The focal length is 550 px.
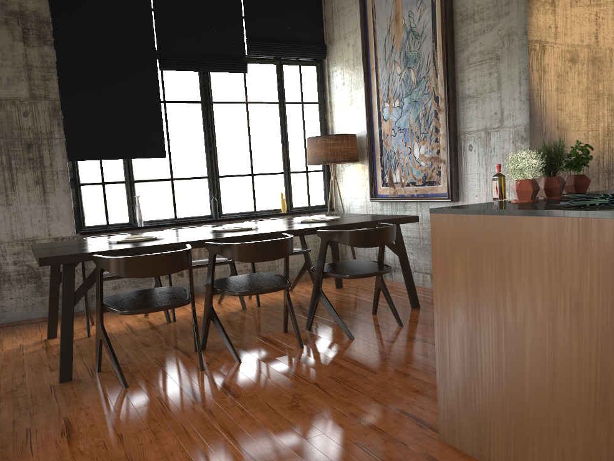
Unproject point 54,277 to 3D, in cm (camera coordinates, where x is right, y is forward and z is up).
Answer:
(-258, 565, -48)

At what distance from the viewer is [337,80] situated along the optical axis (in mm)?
8393

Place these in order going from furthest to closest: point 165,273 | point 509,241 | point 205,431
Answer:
point 165,273
point 205,431
point 509,241

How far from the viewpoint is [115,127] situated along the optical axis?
7157 mm

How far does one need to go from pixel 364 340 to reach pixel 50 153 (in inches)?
178

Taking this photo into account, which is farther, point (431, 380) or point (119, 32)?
point (119, 32)

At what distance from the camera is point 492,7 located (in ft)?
18.7

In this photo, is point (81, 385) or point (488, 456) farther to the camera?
point (81, 385)

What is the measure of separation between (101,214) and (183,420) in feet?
14.5

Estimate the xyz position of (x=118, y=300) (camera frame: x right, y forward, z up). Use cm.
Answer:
(-152, 446, -57)

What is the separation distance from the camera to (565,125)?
5.67 meters

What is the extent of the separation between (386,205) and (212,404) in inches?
179

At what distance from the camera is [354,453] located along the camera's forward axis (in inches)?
114

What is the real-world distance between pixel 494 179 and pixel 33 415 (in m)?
3.34

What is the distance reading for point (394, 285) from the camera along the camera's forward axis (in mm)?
7320

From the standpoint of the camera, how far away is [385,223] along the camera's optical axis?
18.8ft

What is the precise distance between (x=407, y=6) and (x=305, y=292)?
12.3ft

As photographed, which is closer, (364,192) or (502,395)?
(502,395)

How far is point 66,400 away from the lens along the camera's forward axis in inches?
155

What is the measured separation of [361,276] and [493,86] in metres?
2.51

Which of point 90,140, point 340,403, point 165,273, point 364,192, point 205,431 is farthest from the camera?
point 364,192

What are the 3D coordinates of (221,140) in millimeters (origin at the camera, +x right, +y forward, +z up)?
(-1214, 7916, 1274)

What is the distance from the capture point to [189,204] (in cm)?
774
